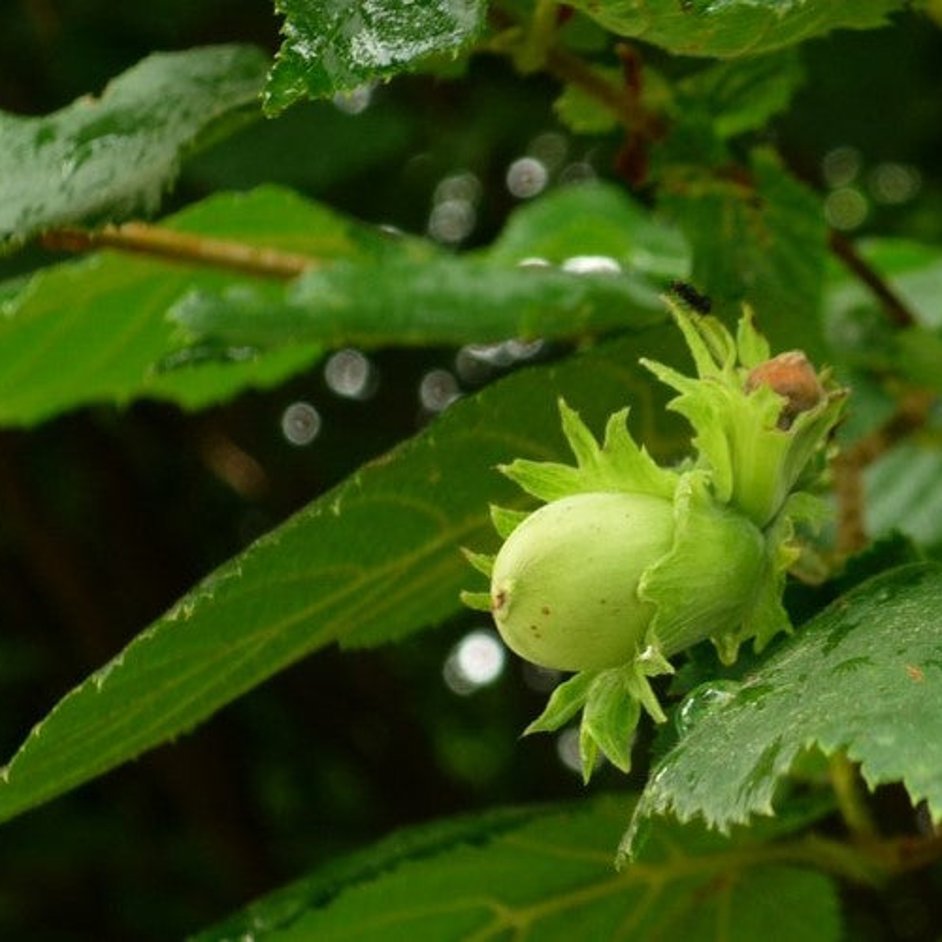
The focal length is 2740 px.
[INFO] d(the green hazelnut at (x=579, y=579), the thin twig at (x=185, y=249)): 5 inches
[INFO] depth reading for the green hazelnut at (x=579, y=579): 9 inches
[INFO] camera range to the thin twig at (x=185, y=249): 13 inches
